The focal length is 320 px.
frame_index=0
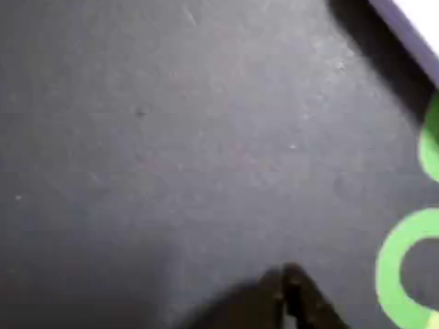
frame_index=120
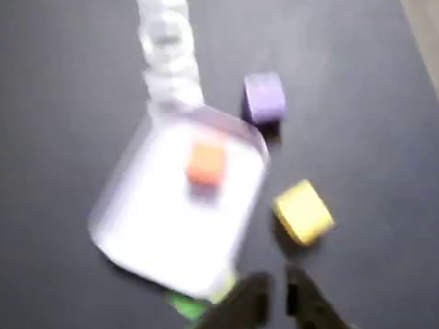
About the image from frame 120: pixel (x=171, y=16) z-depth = 9.3 in
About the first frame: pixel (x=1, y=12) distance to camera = 3.2 in
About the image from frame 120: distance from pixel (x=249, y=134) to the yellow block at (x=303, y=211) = 2.5 in
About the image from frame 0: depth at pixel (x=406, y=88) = 3.3 in
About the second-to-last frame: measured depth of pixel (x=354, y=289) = 3.5 in
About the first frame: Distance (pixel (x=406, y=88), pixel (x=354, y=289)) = 2.3 in
